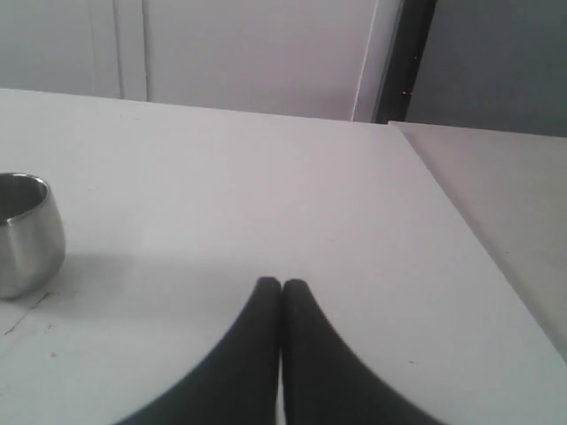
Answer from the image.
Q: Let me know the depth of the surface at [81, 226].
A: 44.7 cm
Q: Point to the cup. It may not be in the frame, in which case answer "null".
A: [27, 234]
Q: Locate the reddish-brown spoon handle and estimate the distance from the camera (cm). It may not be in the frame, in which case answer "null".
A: null
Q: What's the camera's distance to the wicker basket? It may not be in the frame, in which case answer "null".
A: null
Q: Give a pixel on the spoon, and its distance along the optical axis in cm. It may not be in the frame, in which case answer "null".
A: null
